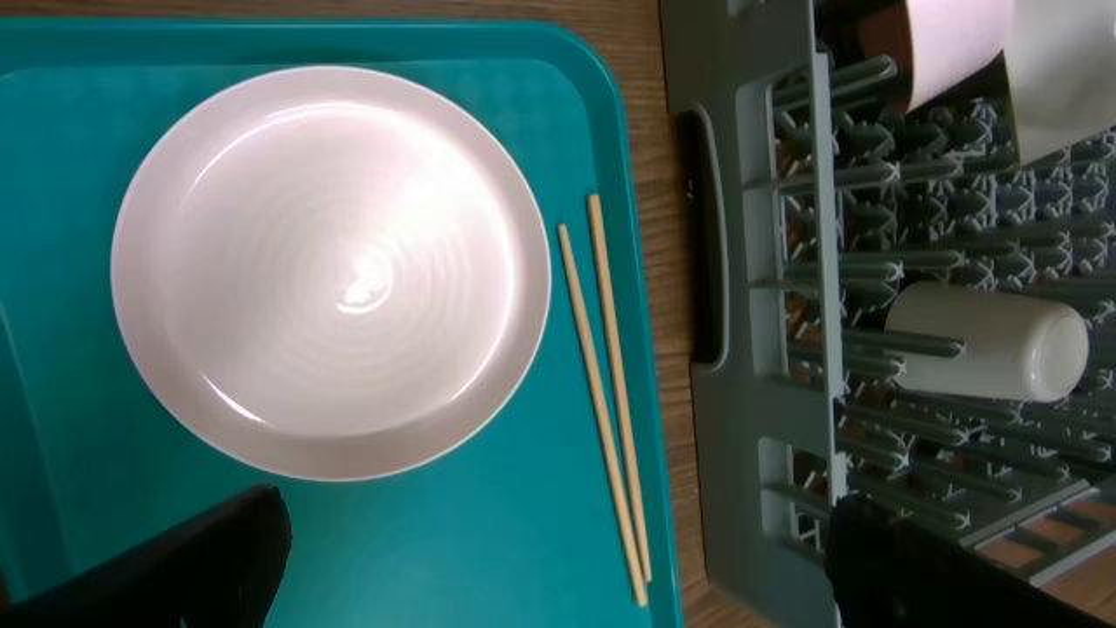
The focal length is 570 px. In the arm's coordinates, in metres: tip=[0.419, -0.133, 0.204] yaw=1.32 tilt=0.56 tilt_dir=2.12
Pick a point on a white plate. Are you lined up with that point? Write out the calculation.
White plate: pixel (332, 255)
Spot straight below the gripper: (392, 359)
Offset right in the picture ≈ -0.027 m
Offset up in the picture ≈ 0.050 m
Picture right, in the arm's axes = (cos(yaw), sin(yaw)) = (cos(1.32), sin(1.32)) = (0.248, 0.969)
Picture up, in the arm's axes = (-sin(yaw), cos(yaw)) = (-0.969, 0.248)
Move = offset right · picture right + offset up · picture up = -0.027 · (0.248, 0.969) + 0.050 · (-0.969, 0.248) = (-0.055, -0.014) m
Target = tip + move = (0.419, -0.133) + (-0.055, -0.014) = (0.364, -0.147) m
Length of the move = √((-0.055)² + (-0.014)²) = 0.057 m
Lined up (within 0.02 m)? 0.057 ≥ 0.02, so no
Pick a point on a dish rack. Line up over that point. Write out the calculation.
Dish rack: pixel (811, 192)
Spot straight below the gripper: (392, 359)
Offset right in the picture ≈ 0.179 m
Offset up in the picture ≈ 0.081 m
Picture right, in the arm's axes = (cos(yaw), sin(yaw)) = (cos(1.32), sin(1.32)) = (0.248, 0.969)
Picture up, in the arm's axes = (-sin(yaw), cos(yaw)) = (-0.969, 0.248)
Move = offset right · picture right + offset up · picture up = 0.179 · (0.248, 0.969) + 0.081 · (-0.969, 0.248) = (-0.034, 0.194) m
Target = tip + move = (0.419, -0.133) + (-0.034, 0.194) = (0.385, 0.061) m
Length of the move = √((-0.034)² + 0.194²) = 0.197 m
Lined up already (within 0.02 m)? 0.197 ≥ 0.02, so no
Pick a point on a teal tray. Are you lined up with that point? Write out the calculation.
Teal tray: pixel (471, 541)
Spot straight below the gripper: (392, 359)
Offset right in the picture ≈ 0.041 m
Offset up in the picture ≈ -0.102 m
Picture right, in the arm's axes = (cos(yaw), sin(yaw)) = (cos(1.32), sin(1.32)) = (0.248, 0.969)
Picture up, in the arm's axes = (-sin(yaw), cos(yaw)) = (-0.969, 0.248)
Move = offset right · picture right + offset up · picture up = 0.041 · (0.248, 0.969) + (-0.102) · (-0.969, 0.248) = (0.109, 0.014) m
Target = tip + move = (0.419, -0.133) + (0.109, 0.014) = (0.528, -0.119) m
Length of the move = √(0.109² + 0.014²) = 0.110 m
Lined up (within 0.02 m)? 0.110 ≥ 0.02, so no
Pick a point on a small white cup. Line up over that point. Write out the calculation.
Small white cup: pixel (1024, 334)
Spot straight below the gripper: (392, 359)
Offset right in the picture ≈ 0.326 m
Offset up in the picture ≈ 0.011 m
Picture right, in the arm's axes = (cos(yaw), sin(yaw)) = (cos(1.32), sin(1.32)) = (0.248, 0.969)
Picture up, in the arm's axes = (-sin(yaw), cos(yaw)) = (-0.969, 0.248)
Move = offset right · picture right + offset up · picture up = 0.326 · (0.248, 0.969) + 0.011 · (-0.969, 0.248) = (0.070, 0.319) m
Target = tip + move = (0.419, -0.133) + (0.070, 0.319) = (0.489, 0.186) m
Length of the move = √(0.070² + 0.319²) = 0.327 m
Lined up already (within 0.02 m)? 0.327 ≥ 0.02, so no
